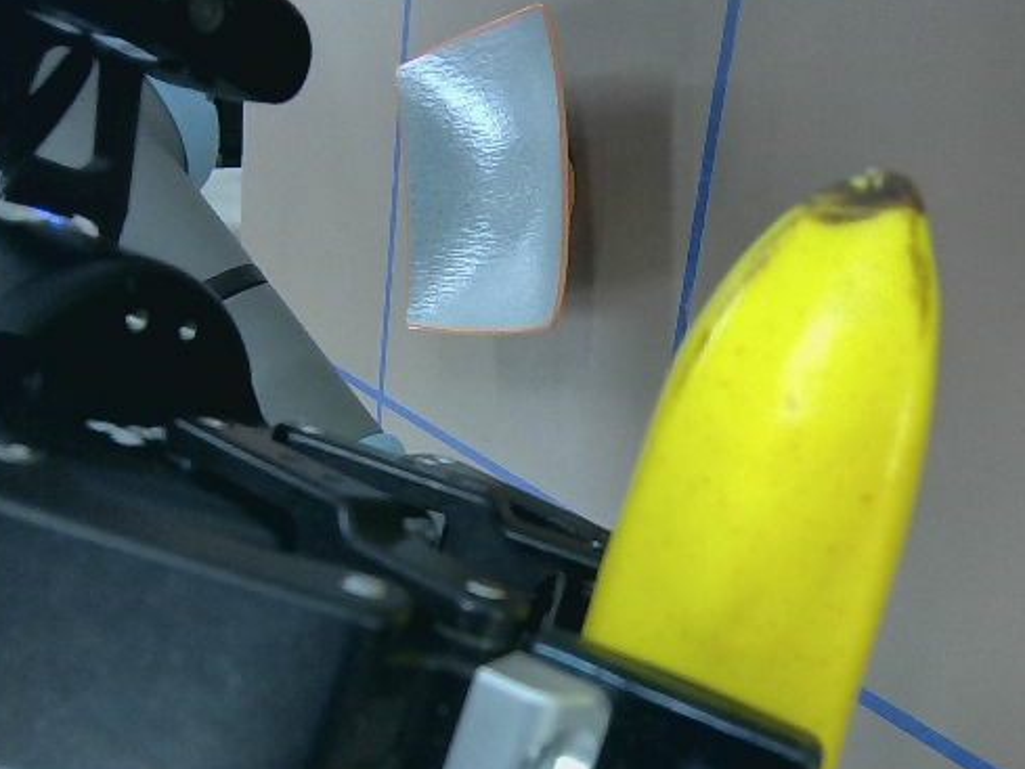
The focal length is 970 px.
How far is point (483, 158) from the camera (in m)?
0.691
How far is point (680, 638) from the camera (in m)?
0.126
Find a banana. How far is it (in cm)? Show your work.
Position in the image: (751, 556)
Endpoints: (614, 532), (885, 599)
Apparent size = sqrt((885 - 614)**2 + (599 - 532)**2) = 279 px
True size ~ 3.7 cm
Depth = focal length * true size / apparent size = 970 * 3.7 / 279 = 12.9 cm
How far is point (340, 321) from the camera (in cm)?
102.3
